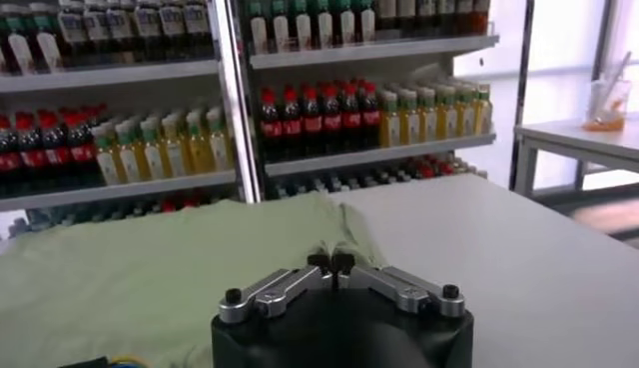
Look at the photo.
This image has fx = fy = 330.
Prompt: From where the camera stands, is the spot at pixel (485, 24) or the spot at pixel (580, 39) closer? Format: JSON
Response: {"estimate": "spot at pixel (485, 24)"}

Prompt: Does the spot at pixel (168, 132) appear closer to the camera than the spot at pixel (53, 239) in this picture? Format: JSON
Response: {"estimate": false}

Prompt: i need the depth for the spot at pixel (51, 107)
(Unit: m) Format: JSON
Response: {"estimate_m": 1.276}

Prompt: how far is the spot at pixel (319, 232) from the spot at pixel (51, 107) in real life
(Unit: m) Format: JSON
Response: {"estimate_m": 1.359}

